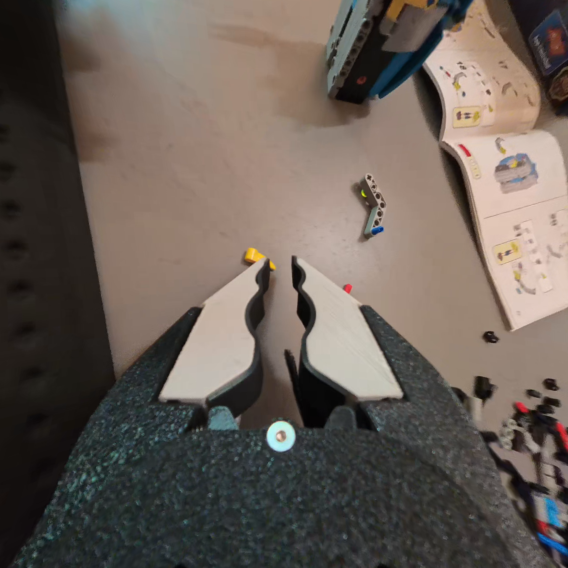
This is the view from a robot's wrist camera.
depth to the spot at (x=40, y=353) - 5 in.
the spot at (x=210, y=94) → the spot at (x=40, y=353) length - 8 in.
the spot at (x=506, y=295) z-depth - 8 in.
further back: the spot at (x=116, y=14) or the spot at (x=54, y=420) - The spot at (x=116, y=14).
